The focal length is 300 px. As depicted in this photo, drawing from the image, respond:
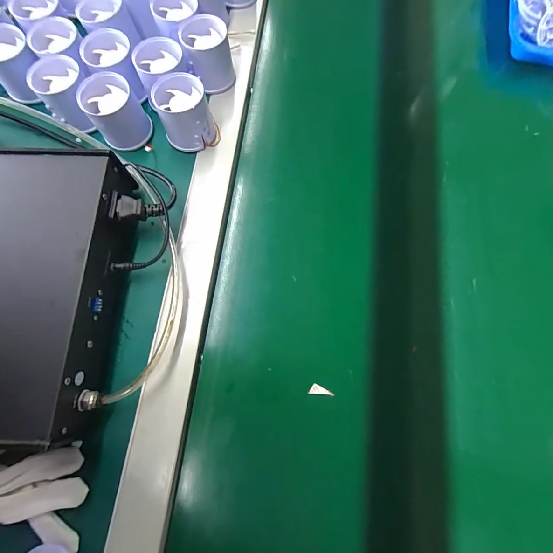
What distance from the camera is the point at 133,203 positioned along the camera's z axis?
0.27 m

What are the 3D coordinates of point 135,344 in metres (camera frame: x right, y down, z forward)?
(-0.134, 0.065, 0.283)

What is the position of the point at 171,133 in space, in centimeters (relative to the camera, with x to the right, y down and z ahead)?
(-11.2, -15.2, 31.5)

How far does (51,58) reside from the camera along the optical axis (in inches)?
12.10

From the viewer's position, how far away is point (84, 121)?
32.5 centimetres

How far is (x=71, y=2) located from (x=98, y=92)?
144mm

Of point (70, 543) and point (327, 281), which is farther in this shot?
point (327, 281)

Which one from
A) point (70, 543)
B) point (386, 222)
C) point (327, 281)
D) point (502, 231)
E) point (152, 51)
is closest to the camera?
point (70, 543)

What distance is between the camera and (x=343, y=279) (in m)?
1.14

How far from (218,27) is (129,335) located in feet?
1.13

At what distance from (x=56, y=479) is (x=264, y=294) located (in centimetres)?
105.1

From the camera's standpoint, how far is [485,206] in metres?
0.61

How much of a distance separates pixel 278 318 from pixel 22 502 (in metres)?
1.02

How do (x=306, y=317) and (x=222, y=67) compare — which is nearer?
(x=222, y=67)

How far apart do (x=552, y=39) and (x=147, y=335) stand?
607 mm

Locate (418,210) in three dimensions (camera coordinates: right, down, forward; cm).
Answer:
(46.6, -21.9, 97.9)

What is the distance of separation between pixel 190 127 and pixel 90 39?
151 millimetres

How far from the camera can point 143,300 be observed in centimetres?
29.3

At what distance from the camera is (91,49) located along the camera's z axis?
323 millimetres

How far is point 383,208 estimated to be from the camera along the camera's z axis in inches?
41.38

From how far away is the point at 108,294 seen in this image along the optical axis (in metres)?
0.28

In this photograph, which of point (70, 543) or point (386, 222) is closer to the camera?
point (70, 543)

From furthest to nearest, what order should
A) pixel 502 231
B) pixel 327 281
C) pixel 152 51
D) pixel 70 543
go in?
1. pixel 327 281
2. pixel 502 231
3. pixel 152 51
4. pixel 70 543
